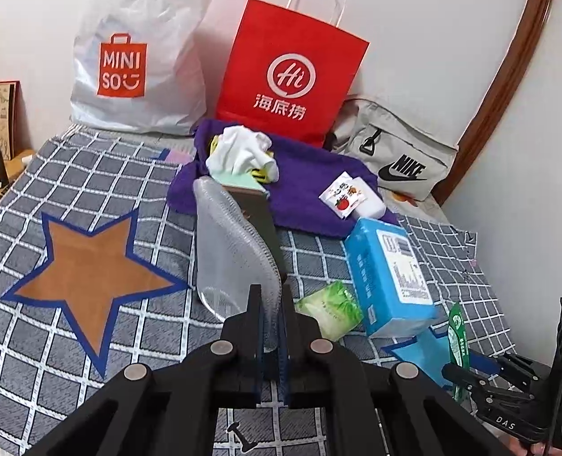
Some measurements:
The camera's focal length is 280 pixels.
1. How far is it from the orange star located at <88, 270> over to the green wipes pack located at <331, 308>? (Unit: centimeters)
It's about 26.1 cm.
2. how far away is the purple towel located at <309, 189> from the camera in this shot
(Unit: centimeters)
It's roughly 47.4 cm from the lens.
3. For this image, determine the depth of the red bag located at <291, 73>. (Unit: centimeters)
The camera is 43.0 cm from the red bag located at <291, 73>.
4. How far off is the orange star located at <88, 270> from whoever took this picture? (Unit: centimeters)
I'd estimate 22.9 cm.
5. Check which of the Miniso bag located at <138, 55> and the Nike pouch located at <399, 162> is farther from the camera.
The Nike pouch is more distant.
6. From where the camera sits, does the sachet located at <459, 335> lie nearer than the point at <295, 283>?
yep
